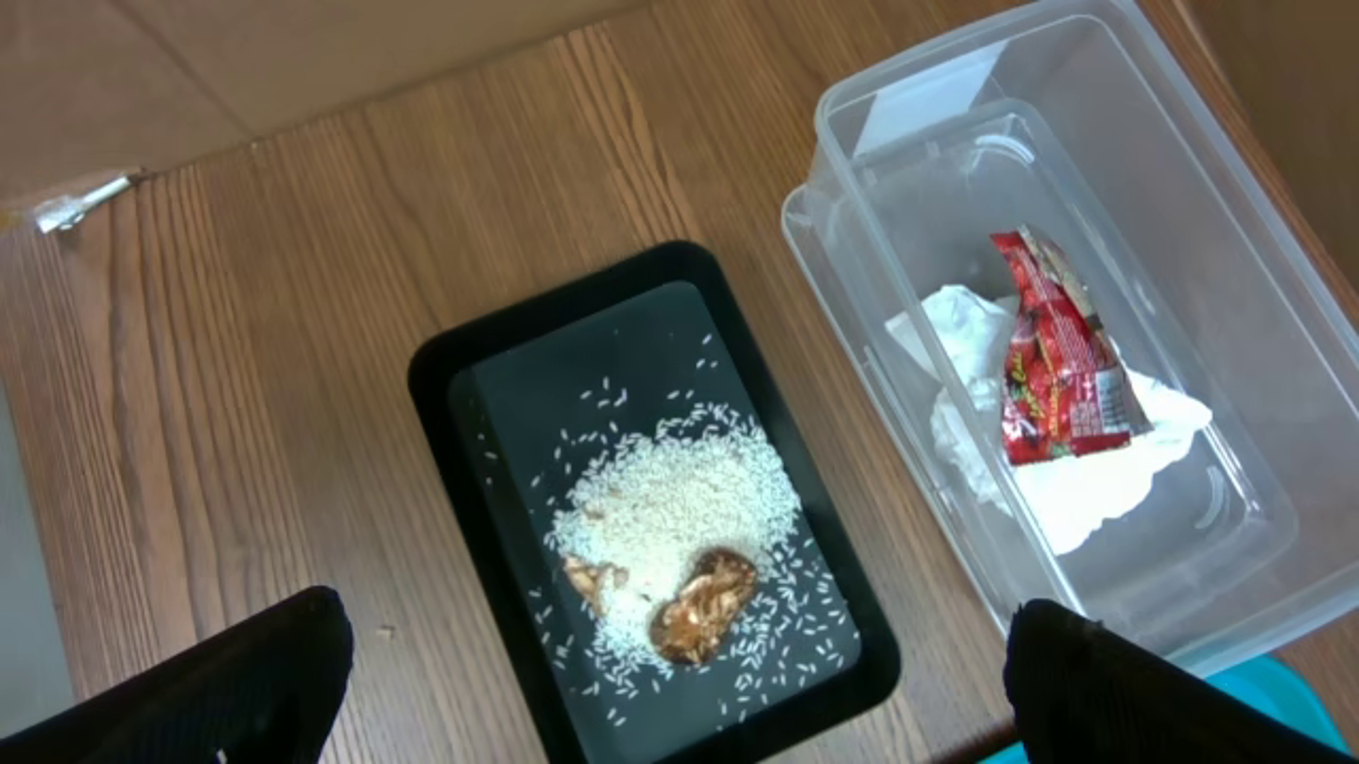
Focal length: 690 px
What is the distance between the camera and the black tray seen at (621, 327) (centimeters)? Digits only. 42.3
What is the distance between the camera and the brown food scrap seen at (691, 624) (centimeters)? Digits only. 38.0
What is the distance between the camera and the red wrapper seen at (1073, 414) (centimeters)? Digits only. 35.9
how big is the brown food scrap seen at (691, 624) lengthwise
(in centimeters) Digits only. 6.9
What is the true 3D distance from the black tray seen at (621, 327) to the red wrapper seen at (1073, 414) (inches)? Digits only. 10.1
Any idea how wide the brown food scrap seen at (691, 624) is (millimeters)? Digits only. 34
